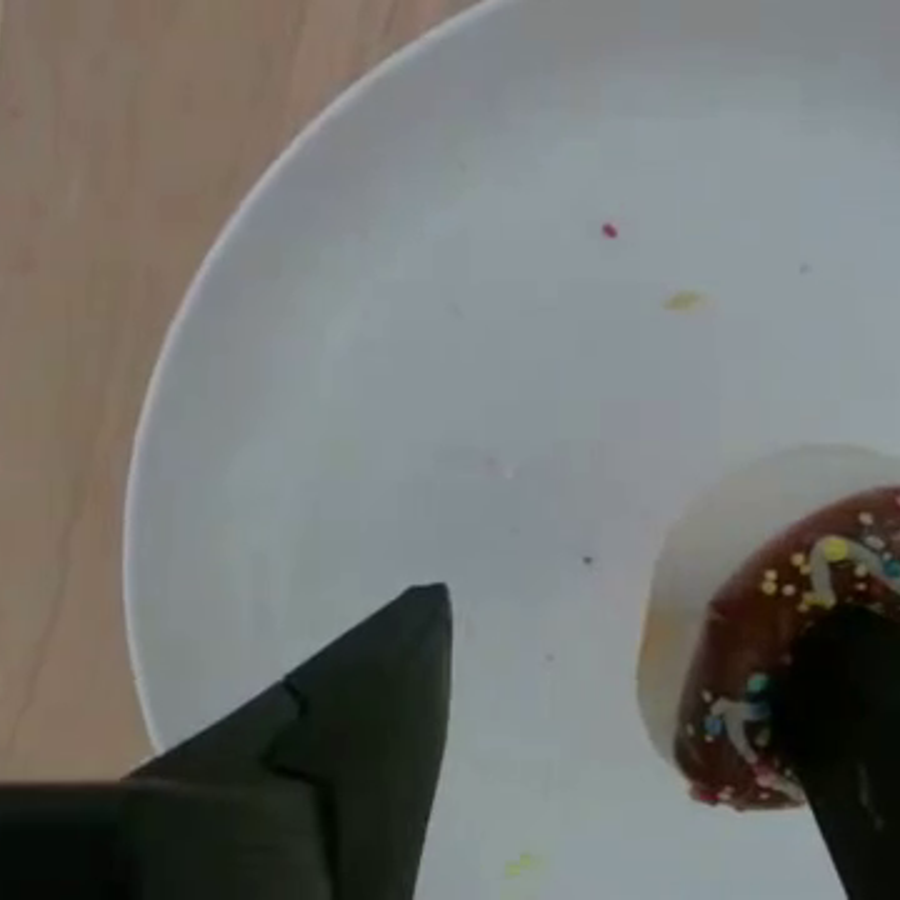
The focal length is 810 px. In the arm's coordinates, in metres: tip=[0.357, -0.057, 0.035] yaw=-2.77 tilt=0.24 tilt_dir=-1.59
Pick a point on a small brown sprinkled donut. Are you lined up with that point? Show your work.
Small brown sprinkled donut: at (783, 593)
Going straight down, the gripper lands at: (566, 539)
Gap right in the image: about 0.018 m
Gap up in the image: about 0.006 m (as if seen from straight overhead; perspective puts the point's pixel below the landing spot)
Image right, in the arm's axes = (cos(yaw), sin(yaw)) = (cos(-2.77), sin(-2.77)) = (-0.932, -0.363)
Image up, in the arm's axes = (-sin(yaw), cos(yaw)) = (0.363, -0.932)
Move = gap right * image right + gap up * image up = 0.018 * (-0.932, -0.363) + 0.006 * (0.363, -0.932) = (-0.015, -0.012) m
New position = tip + move = (0.357, -0.057) + (-0.015, -0.012) = (0.342, -0.069) m
Distance to move = sqrt((-0.015)^2 + (-0.012)^2) = 0.019 m
Lined up (within 0.02 m)? 0.019 < 0.02, so yes
